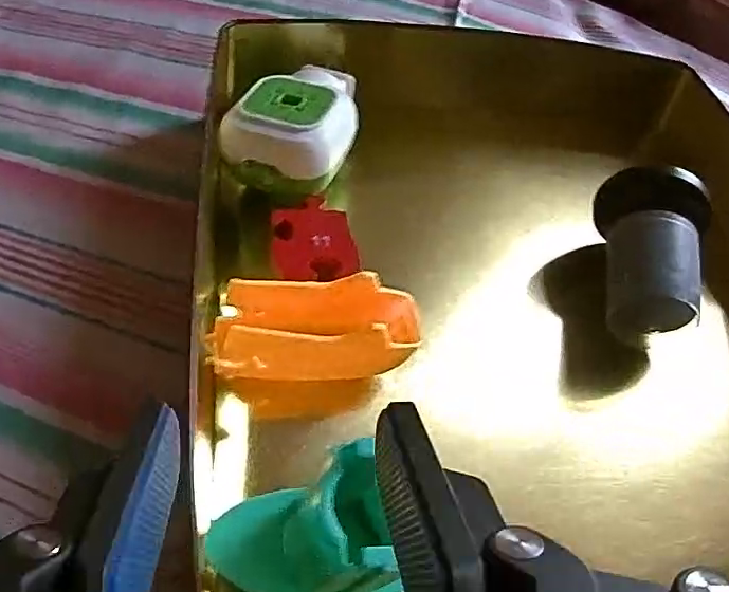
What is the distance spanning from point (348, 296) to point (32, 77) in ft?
0.81

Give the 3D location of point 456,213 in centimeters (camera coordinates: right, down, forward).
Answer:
(4.4, -3.9, 30.5)

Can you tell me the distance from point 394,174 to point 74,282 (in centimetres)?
15.8

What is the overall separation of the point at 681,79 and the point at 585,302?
0.17 m

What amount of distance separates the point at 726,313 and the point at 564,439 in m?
0.13

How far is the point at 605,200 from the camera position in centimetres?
27.6

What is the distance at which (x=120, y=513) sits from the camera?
8.2cm

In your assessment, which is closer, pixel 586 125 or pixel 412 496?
pixel 412 496

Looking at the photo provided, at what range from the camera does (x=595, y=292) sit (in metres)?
0.29

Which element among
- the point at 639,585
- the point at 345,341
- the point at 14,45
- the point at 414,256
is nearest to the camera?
the point at 639,585

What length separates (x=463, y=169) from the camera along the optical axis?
12.83 inches

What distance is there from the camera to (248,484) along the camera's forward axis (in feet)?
0.69

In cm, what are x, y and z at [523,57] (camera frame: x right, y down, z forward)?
(9.0, -12.8, 33.2)

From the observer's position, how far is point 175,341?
0.24 m

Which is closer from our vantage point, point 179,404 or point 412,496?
point 412,496

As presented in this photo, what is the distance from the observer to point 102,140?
0.994 ft

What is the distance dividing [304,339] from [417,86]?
183mm

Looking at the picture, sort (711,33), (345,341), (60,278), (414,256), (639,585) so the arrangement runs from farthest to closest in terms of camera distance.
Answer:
(711,33)
(414,256)
(60,278)
(345,341)
(639,585)

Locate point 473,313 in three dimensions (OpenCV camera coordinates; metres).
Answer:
(0.046, 0.008, 0.272)

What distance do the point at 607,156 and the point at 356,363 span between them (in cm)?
22.3

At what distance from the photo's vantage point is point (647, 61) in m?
0.34

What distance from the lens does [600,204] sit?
0.28 meters

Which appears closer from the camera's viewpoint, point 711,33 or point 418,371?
point 418,371
